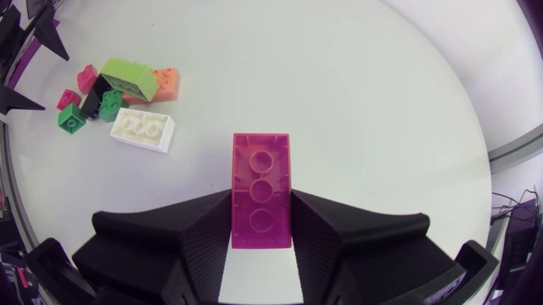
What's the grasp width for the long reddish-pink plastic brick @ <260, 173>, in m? 0.034 m
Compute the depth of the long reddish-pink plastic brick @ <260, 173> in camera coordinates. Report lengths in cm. 10.9 cm
